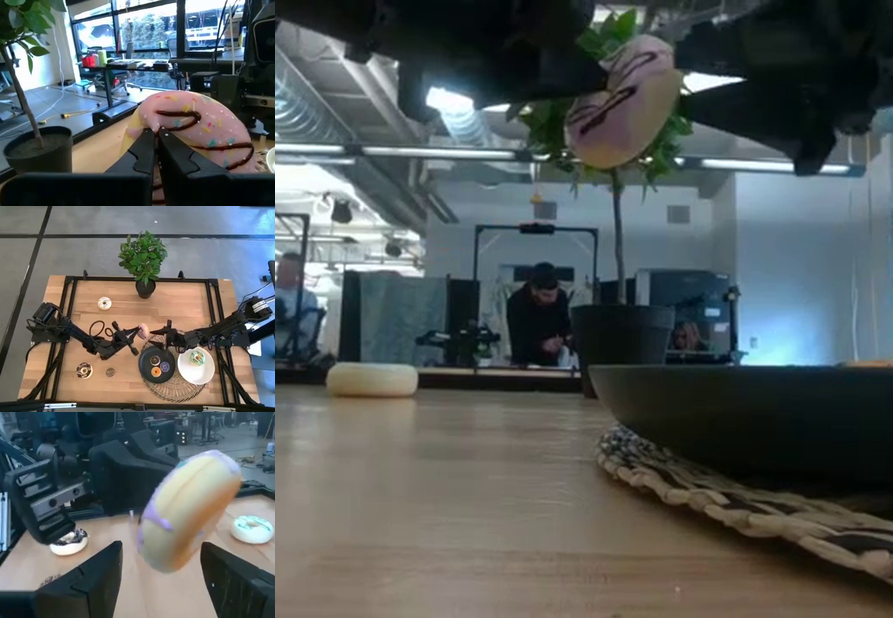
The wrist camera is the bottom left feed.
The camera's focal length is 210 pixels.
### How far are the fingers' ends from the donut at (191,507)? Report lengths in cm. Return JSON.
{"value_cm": 3.2}

